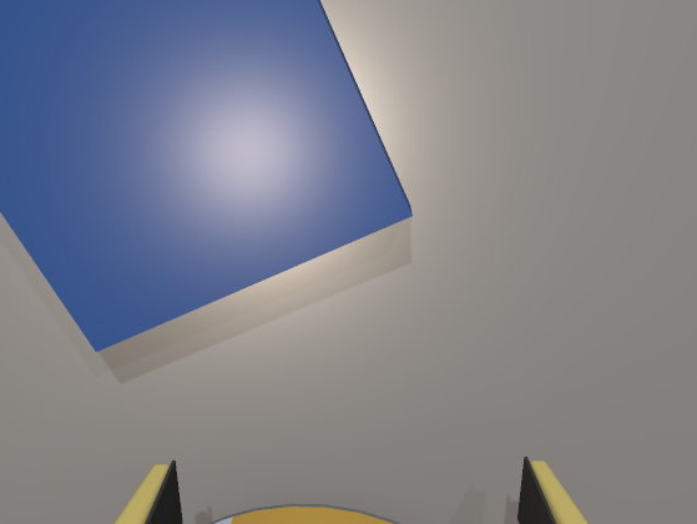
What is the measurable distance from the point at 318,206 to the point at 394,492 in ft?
0.221

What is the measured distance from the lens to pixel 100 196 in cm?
10.5

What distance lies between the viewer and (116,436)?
0.130 meters

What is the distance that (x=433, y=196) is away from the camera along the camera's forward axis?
0.109 m

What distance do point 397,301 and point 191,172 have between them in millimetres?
44

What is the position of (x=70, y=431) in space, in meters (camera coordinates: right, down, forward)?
(-0.058, 0.036, 0.130)

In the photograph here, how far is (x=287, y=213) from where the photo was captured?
10.4 cm

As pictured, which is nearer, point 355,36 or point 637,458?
point 355,36

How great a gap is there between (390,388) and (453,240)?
0.033 m

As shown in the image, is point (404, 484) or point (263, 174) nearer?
point (263, 174)

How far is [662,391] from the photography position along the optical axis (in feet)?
0.396

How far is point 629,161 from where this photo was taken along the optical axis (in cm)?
10.6

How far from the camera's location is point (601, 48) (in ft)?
0.328

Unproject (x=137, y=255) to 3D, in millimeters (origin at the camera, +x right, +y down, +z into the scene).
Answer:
(-37, -1, 108)

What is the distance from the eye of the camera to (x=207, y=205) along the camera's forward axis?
0.343 feet

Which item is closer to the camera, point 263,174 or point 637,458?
point 263,174

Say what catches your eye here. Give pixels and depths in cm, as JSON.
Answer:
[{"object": "tile", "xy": [167, 136], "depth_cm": 10.1}]

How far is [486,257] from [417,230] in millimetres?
14
